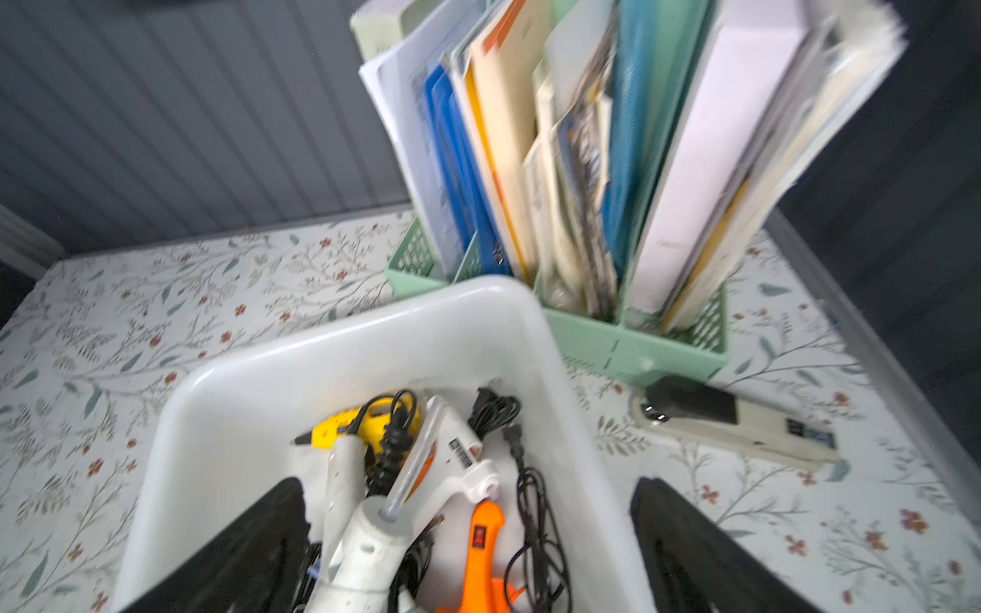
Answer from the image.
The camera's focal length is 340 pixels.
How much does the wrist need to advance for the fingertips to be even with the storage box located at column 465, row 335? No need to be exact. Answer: about 8 in
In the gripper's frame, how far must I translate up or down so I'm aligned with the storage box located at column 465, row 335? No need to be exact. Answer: down 3 in
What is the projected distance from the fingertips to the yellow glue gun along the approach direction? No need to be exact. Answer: about 7 in
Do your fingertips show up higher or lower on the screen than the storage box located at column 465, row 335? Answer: lower
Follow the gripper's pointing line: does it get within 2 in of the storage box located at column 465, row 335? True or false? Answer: false
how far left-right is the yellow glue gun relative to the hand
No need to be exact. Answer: left 6 in
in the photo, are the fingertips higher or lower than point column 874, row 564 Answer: higher
